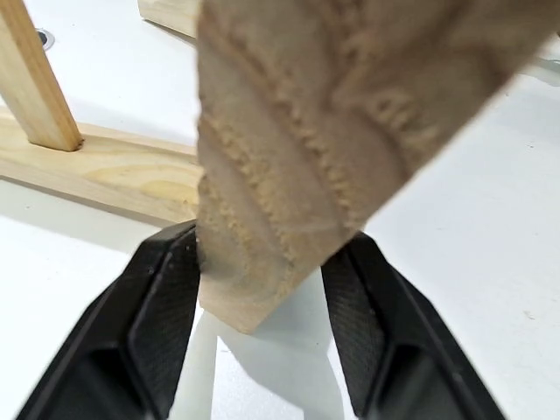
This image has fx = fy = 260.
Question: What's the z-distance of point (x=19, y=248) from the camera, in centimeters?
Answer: 13.2 centimeters.

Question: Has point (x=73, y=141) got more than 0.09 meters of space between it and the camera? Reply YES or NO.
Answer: YES.

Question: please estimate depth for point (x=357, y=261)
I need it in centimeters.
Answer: 6.5 centimeters.

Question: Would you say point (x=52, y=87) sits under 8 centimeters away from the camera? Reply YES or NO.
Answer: NO.

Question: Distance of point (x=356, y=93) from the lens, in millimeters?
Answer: 44 millimeters.

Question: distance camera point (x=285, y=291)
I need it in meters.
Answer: 0.076 meters.

